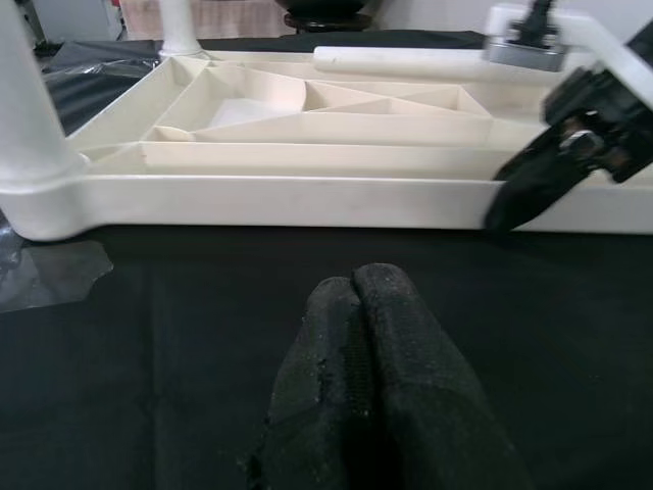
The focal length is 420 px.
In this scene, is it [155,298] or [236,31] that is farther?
[236,31]

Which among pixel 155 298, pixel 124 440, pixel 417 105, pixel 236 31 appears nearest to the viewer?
pixel 124 440

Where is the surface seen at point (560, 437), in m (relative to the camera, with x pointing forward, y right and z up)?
(0.158, 0.089, -0.075)

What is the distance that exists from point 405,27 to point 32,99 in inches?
42.32

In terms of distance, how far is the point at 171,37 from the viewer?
470 millimetres

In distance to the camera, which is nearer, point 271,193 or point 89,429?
point 89,429

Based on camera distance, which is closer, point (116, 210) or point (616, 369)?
point (616, 369)

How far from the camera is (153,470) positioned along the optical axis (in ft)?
0.473

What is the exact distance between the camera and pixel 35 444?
0.150 meters

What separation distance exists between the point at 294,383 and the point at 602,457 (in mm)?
151

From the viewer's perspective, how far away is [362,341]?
0.070m

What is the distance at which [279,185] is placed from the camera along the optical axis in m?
0.237

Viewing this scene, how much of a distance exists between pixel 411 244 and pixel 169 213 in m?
0.147

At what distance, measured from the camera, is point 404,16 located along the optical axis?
1095mm

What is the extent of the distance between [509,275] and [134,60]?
561 mm

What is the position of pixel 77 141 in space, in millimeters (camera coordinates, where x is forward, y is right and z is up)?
(260, -158, 63)

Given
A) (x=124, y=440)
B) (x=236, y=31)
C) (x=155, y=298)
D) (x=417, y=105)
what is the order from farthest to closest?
1. (x=236, y=31)
2. (x=417, y=105)
3. (x=155, y=298)
4. (x=124, y=440)

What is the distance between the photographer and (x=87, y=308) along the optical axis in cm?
20.3

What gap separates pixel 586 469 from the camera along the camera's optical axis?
15.0cm

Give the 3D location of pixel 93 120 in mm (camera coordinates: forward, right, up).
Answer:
(285, -162, 83)

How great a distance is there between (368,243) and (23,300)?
18.4cm

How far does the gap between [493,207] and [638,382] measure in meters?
0.108

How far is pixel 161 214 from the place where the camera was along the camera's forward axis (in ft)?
0.828
